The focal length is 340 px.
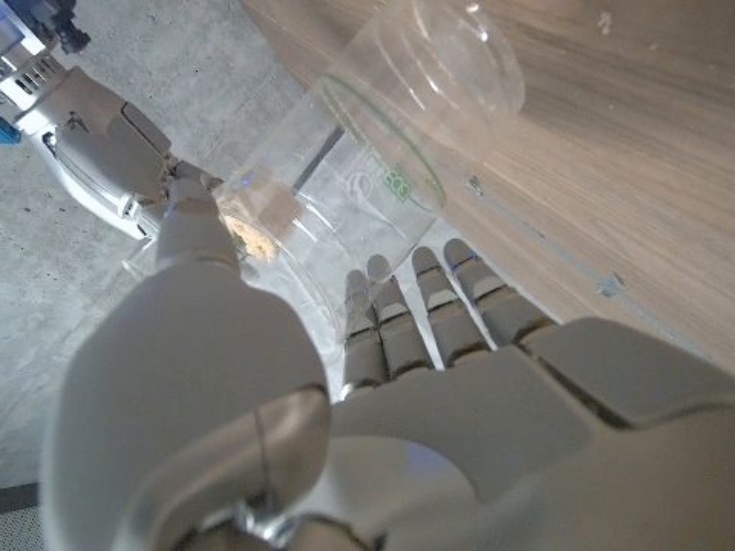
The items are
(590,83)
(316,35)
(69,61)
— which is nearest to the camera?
(590,83)

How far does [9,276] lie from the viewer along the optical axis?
2.407 feet

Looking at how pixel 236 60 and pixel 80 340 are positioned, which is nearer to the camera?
pixel 236 60

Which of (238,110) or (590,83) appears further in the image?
(238,110)

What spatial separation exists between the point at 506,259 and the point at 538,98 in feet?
1.240

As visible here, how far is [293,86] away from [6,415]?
117.4cm

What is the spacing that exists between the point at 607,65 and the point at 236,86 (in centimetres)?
83.9

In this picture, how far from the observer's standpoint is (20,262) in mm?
732

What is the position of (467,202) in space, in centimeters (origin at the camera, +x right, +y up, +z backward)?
(13.9, 9.3, -48.8)

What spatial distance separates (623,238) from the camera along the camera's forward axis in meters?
0.246

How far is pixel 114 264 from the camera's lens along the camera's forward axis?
86.3cm

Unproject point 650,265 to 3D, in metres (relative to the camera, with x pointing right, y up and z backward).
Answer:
(0.196, 0.006, -0.247)

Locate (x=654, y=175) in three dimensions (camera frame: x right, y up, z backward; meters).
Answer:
(0.145, 0.046, -0.180)

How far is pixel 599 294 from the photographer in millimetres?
359

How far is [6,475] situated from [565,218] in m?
1.664

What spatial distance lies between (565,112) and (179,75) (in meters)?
0.795

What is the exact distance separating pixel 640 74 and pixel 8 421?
147.8 cm

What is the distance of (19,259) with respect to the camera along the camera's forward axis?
0.727 m

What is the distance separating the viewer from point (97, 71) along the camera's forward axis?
25.00 inches

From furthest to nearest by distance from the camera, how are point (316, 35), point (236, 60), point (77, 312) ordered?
point (77, 312)
point (236, 60)
point (316, 35)

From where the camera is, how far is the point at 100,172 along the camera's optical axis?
21.9cm

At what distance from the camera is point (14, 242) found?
0.704 meters

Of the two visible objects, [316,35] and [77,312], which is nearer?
[316,35]
